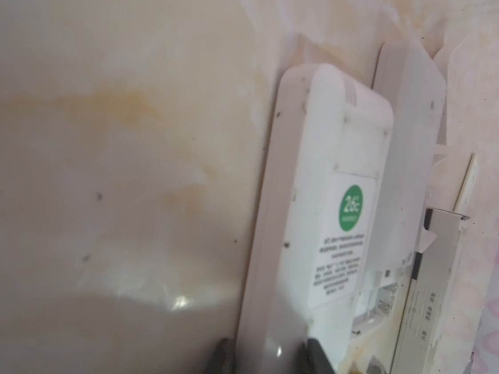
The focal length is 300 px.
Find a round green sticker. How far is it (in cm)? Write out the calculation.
Location: (353, 198)
Edge pixels: (345, 230), (356, 185)
Size in pixels = sqrt((356 - 345)**2 + (230 - 185)**2) = 46 px
Physical size ~ 1.5 cm
Depth = focal length * physical size / size in pixels = 300 * 1.5 / 46 = 9.8 cm
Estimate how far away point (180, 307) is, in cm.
8.1
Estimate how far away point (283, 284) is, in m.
0.09
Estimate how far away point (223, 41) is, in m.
0.08
